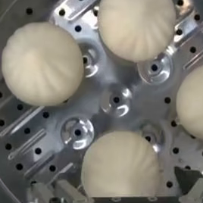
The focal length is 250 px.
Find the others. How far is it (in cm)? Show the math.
Pixel: (42, 62)
Opposite edges: (42, 22), (42, 105)
Apparent size = 105 - 22 = 83 px
Actual size: about 7.3 cm
Distance = focal length * actual size / apparent size = 250 * 7.3 / 83 = 22.0 cm
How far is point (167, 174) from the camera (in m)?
0.258
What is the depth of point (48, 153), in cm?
25.3
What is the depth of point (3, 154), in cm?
25.0
